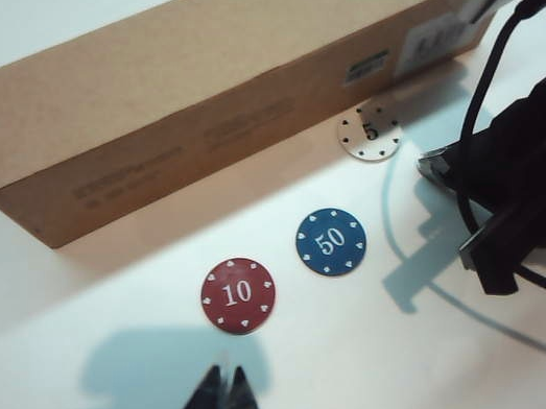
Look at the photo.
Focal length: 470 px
**Question:** Give me the range from the camera to the surface at (22, 97). Answer in inches.
**Answer:** 8.5in

**Question:** At what distance from the camera does the surface at (298, 68) appear (inches)?
**Answer:** 9.1in

**Question:** Guess how far the surface at (188, 122) is from the lens. Answer in inches.
**Answer:** 8.8in

**Question:** farther from camera: the surface at (471, 50) or the surface at (542, 250)?
**Answer:** The surface at (471, 50)

**Question:** distance from camera to the surface at (350, 114) (inches)?
**Answer:** 11.5in

**Question:** Depth to the surface at (331, 90), please. Answer in inches.
**Answer:** 10.4in

